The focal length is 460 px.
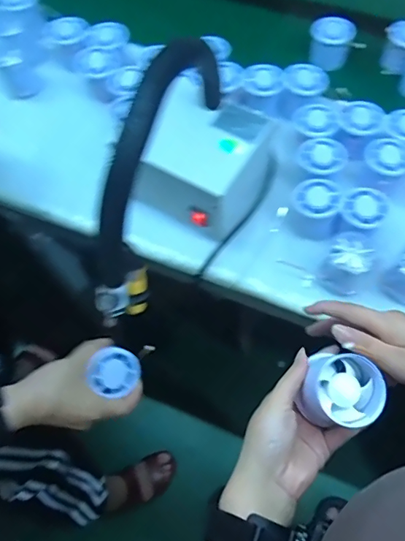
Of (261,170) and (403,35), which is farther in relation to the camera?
(403,35)

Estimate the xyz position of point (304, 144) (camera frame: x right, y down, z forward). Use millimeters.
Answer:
(132, -162, 586)

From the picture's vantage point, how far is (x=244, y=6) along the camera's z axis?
80.6 centimetres

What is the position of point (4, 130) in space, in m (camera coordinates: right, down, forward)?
(-0.305, -0.216, 0.724)

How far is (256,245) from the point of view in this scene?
60.5 centimetres

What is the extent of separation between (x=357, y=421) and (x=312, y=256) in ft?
0.908

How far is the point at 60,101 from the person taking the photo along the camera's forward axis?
738mm

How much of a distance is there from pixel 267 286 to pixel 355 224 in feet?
0.425

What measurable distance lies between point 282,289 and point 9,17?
0.609 metres

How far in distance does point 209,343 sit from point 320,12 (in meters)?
0.759

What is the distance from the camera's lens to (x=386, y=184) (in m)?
0.551

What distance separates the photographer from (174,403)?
118.4 centimetres

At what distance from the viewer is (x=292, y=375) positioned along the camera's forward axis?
356mm

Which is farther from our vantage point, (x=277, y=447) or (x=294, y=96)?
(x=294, y=96)

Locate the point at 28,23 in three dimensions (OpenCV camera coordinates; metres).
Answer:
(-0.277, -0.394, 0.747)

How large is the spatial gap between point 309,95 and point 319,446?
45.9cm

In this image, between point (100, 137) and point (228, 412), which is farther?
point (228, 412)

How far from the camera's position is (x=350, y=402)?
1.102ft

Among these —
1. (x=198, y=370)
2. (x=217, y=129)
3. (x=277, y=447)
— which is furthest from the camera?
(x=198, y=370)

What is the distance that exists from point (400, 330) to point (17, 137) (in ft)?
2.094

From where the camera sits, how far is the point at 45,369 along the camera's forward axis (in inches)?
18.65

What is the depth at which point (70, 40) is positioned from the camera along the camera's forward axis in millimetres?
698

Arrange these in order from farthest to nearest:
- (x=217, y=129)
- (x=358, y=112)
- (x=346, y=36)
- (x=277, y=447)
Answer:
(x=346, y=36) > (x=358, y=112) > (x=217, y=129) > (x=277, y=447)
